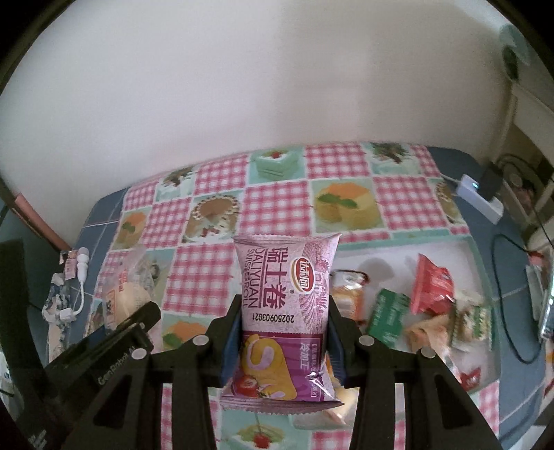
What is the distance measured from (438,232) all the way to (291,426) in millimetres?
358

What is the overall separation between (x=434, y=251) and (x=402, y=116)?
30.9 cm

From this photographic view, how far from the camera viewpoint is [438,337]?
173mm

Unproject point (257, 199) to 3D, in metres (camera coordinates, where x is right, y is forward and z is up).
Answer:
(-0.043, 0.387, 0.082)

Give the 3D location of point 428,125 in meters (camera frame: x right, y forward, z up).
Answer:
(0.347, 0.353, 0.279)

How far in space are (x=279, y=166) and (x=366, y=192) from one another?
178 millimetres

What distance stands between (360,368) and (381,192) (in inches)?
13.66

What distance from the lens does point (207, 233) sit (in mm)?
370

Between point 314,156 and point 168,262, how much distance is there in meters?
0.350

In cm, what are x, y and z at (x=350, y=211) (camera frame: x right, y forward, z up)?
(11.6, 33.8, 5.4)

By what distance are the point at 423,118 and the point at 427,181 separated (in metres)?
0.167

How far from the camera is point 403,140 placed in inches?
15.80

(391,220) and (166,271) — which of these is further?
(166,271)

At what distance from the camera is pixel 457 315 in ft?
0.610

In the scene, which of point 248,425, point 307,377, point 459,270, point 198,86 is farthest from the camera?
point 198,86

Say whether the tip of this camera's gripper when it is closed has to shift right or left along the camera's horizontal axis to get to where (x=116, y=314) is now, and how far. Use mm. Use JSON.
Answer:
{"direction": "left", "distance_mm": 140}

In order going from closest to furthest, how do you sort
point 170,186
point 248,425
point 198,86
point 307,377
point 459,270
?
point 307,377
point 248,425
point 459,270
point 198,86
point 170,186

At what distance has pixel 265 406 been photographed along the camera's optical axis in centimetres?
7.8

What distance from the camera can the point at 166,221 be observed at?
16.34 inches

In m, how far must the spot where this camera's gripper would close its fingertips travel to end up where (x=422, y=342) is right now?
0.183

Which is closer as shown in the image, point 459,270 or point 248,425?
point 248,425

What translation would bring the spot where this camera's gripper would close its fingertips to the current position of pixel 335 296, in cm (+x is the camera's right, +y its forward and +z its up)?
(6.4, 11.4, -2.6)

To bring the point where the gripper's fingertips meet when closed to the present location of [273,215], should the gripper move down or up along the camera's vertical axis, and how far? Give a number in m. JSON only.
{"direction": "up", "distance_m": 0.086}

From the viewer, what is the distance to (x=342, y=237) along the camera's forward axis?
1.032ft

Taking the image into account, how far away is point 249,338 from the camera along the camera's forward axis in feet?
0.299

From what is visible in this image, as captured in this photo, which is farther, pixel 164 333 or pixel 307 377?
pixel 164 333

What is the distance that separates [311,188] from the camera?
0.375m
